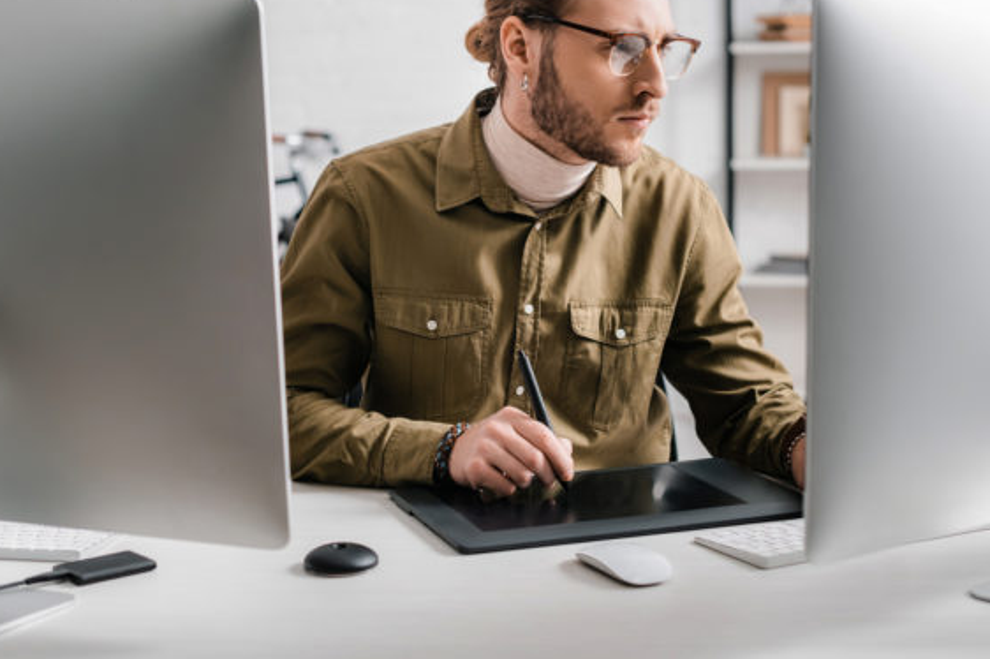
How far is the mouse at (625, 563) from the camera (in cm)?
168.5
